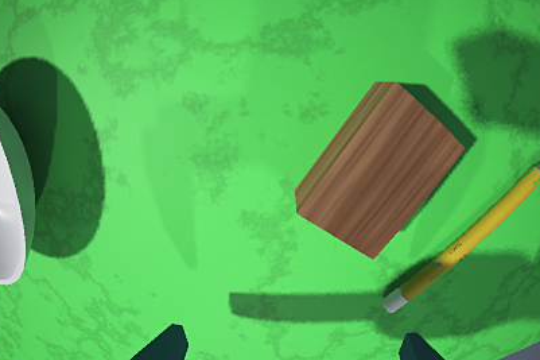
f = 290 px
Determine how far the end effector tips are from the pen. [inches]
Close to 3.5 in.

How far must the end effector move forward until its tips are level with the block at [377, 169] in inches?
Roughly 0.3 in.

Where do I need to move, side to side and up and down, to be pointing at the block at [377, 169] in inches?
That's 1.0 in to the right and 2.8 in up.

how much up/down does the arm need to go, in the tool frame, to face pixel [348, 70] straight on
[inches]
You need 3.9 in up.

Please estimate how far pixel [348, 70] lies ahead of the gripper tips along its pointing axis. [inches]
Around 1.1 in to go.

